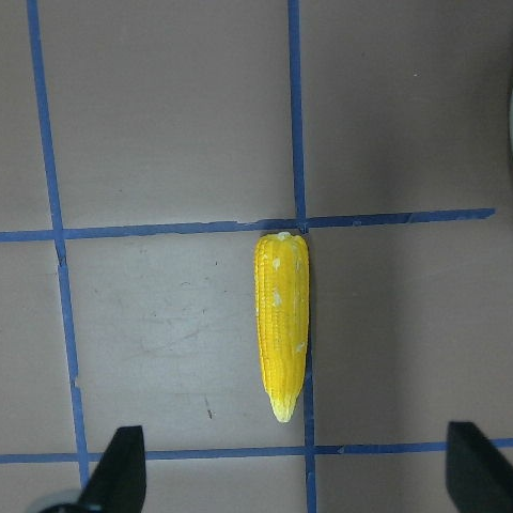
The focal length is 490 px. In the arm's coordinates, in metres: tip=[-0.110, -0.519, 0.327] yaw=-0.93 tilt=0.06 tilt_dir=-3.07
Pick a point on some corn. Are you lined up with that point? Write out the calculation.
Corn: pixel (282, 262)
Spot straight below the gripper: (276, 275)
Gap right in the image ~ 0.006 m
Gap up in the image ~ 0.011 m
Image right, in the arm's axes = (cos(yaw), sin(yaw)) = (cos(-0.93), sin(-0.93)) = (0.598, -0.802)
Image up, in the arm's axes = (-sin(yaw), cos(yaw)) = (0.802, 0.598)
Move = gap right * image right + gap up * image up = 0.006 * (0.598, -0.802) + 0.011 * (0.802, 0.598) = (0.012, 0.002) m
New position = tip + move = (-0.110, -0.519) + (0.012, 0.002) = (-0.098, -0.517) m
Distance to move = sqrt(0.012**2 + 0.002**2) = 0.012 m
Lined up (within 0.02 m)? 0.012 < 0.02, so yes
